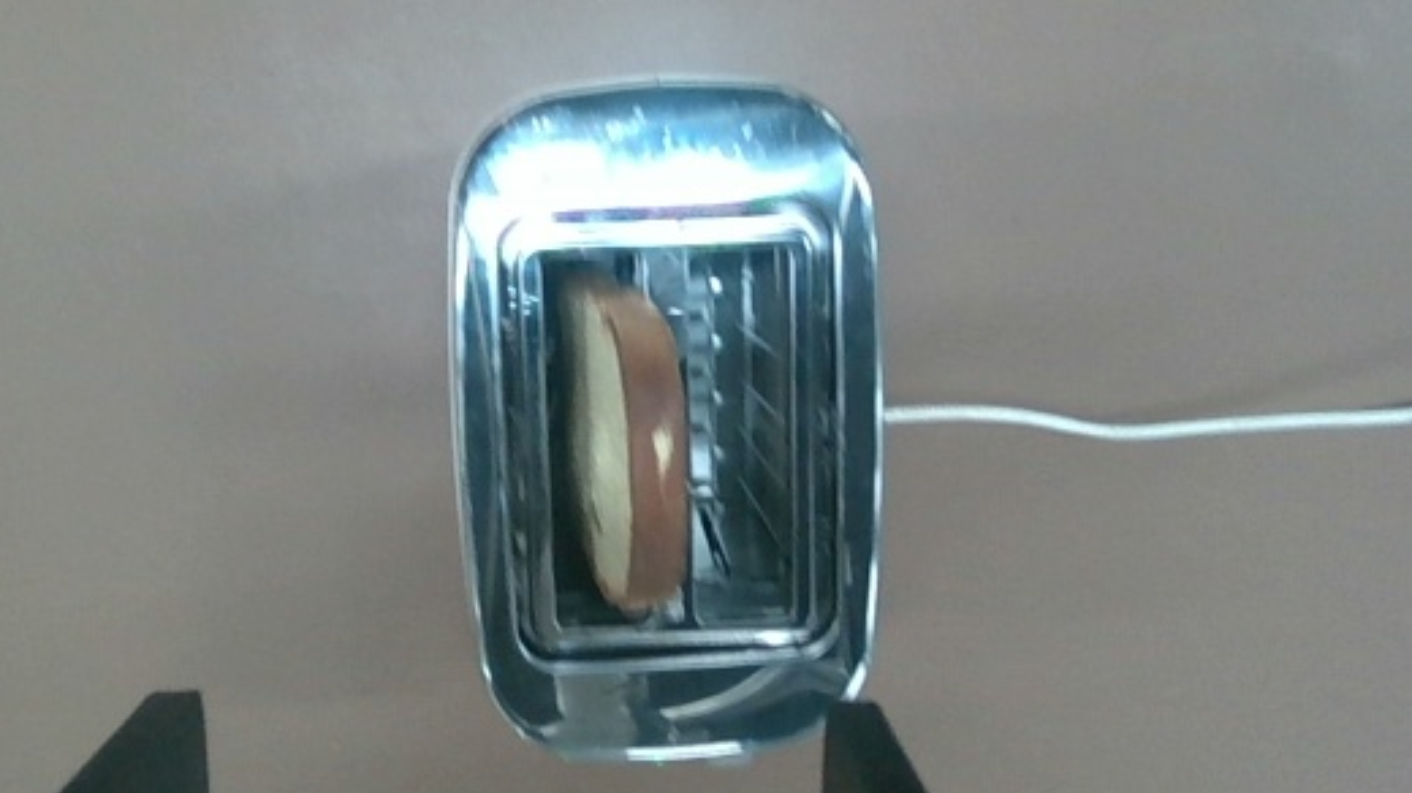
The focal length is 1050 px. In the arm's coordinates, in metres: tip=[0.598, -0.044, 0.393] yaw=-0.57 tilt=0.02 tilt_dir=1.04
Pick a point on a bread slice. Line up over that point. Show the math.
Bread slice: pixel (628, 444)
Going straight down, the gripper lands at: (561, 442)
Error right in the image ~ 0.023 m
Error up in the image ~ 0.011 m
Image right, in the arm's axes = (cos(yaw), sin(yaw)) = (cos(-0.57), sin(-0.57)) = (0.842, -0.540)
Image up, in the arm's axes = (-sin(yaw), cos(yaw)) = (0.540, 0.842)
Move = error right * image right + error up * image up = 0.023 * (0.842, -0.540) + 0.011 * (0.540, 0.842) = (0.025, -0.003) m
Target = tip + move = (0.598, -0.044) + (0.025, -0.003) = (0.623, -0.047) m
Distance to move = sqrt(0.025**2 + (-0.003)**2) = 0.025 m
Lined up before the move (within 0.02 m)? 0.025 >= 0.02, so no
